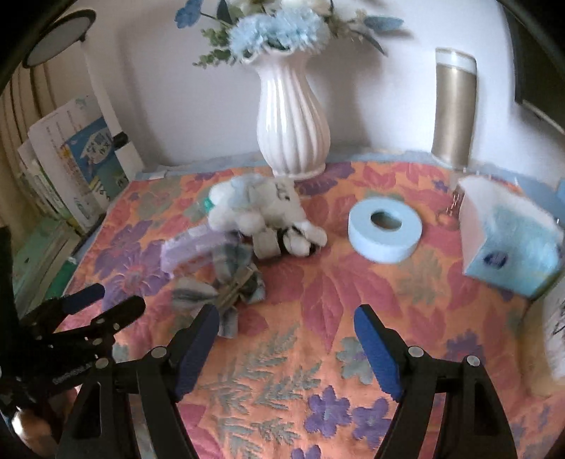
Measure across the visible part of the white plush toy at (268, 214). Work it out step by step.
Physical size ≈ 9.1 cm
Edge pixels: (208, 218), (305, 213)
Apparent size = √((305 - 208)² + (218 - 213)²) = 97 px
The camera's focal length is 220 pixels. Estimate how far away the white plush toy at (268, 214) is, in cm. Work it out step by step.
Depth = focal length × physical size / apparent size = 220 × 9.1 / 97 = 20.6 cm
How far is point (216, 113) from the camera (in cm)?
32.7
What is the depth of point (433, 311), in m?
0.130
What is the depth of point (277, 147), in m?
0.231
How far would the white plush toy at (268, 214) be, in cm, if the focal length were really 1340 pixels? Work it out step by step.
Depth = focal length × physical size / apparent size = 1340 × 9.1 / 97 = 125.7 cm
